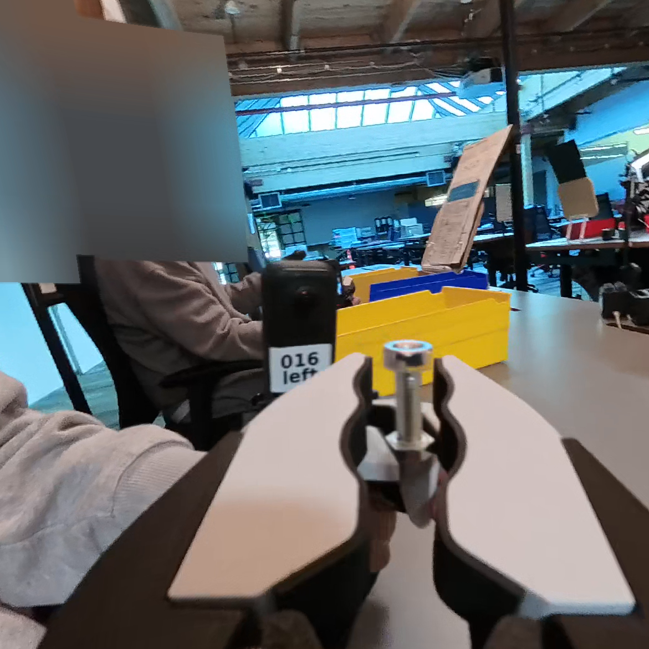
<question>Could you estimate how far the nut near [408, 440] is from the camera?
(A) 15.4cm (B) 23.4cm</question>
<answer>(A)</answer>
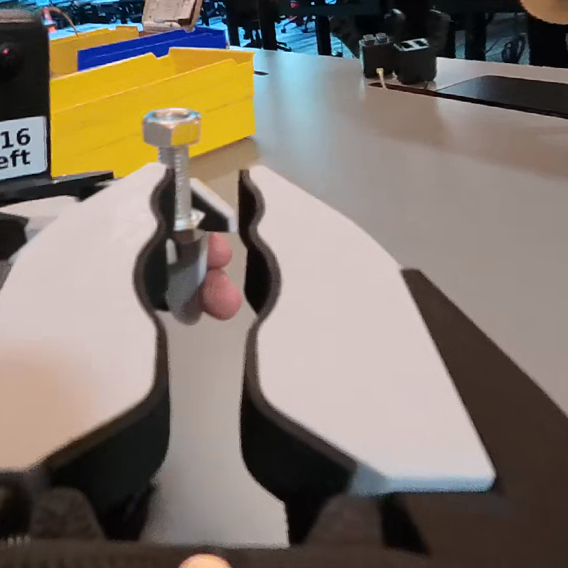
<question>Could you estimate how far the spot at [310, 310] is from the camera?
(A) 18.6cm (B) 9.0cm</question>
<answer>(B)</answer>
